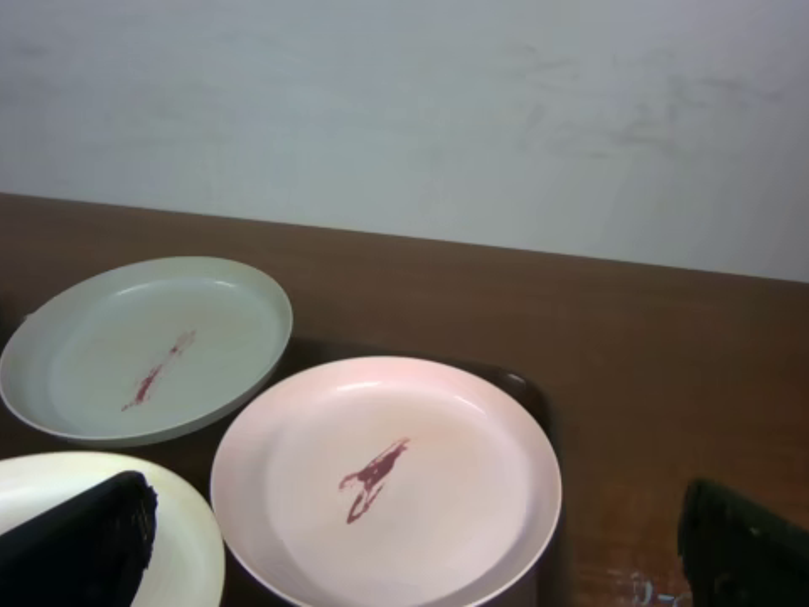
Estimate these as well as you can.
Operator: Moving sideways at a steady speed, the smeared plate at pixel (x=142, y=354) would exit the picture slowest by heading which way, left or right? Format: JSON
Robot: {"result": "right"}
Operator: Of the right or left border of the picture, which does the smeared plate at pixel (x=142, y=354) sit nearer to? Format: JSON
Robot: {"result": "left"}
